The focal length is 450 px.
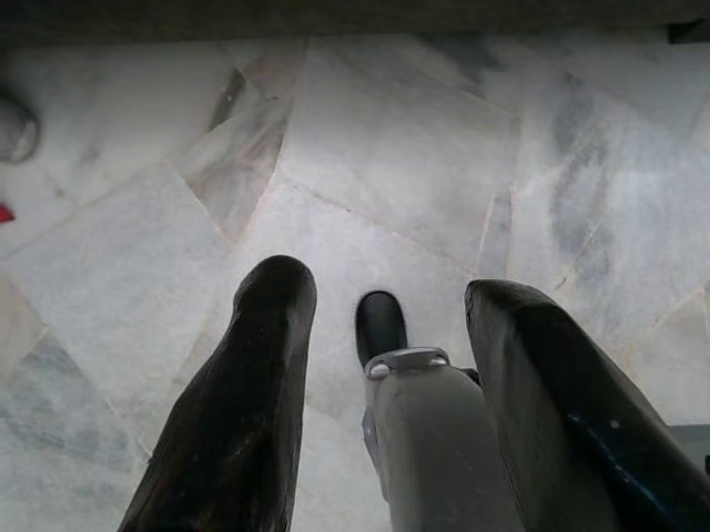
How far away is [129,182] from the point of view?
66.3 centimetres

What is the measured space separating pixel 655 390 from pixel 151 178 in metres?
0.803

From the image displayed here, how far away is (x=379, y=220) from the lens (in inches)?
25.73

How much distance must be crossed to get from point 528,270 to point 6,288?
2.541ft

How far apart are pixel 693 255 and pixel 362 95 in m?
0.543

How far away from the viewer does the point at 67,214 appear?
664 mm

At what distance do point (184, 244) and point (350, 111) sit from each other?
312mm

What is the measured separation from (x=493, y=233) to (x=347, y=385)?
30.5 centimetres

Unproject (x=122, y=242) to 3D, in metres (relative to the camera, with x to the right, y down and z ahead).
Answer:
(-0.349, -0.033, 0.661)

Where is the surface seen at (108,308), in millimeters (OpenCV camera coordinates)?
(-369, 66, 658)

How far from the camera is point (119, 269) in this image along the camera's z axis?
0.660 m

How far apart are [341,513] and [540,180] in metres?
0.567

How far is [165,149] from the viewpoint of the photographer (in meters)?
0.663

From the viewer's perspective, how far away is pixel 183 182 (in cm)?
66.1

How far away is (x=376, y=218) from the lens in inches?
25.74

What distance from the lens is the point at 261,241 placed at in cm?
65.6

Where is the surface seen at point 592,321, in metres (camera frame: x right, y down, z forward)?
(0.344, 0.085, 0.651)

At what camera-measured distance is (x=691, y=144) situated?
0.661 meters
